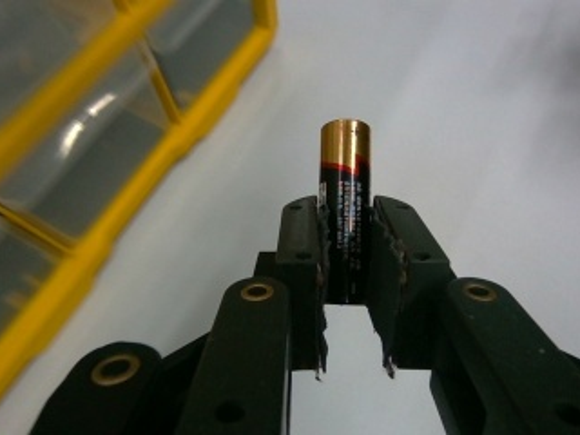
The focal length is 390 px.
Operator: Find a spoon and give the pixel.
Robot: No spoon in view.
Operator: Which is farther from the spot the photo was taken from, the single battery or point x=196, y=232?
Robot: point x=196, y=232
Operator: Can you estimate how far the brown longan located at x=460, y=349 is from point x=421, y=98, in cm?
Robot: Not in the image.
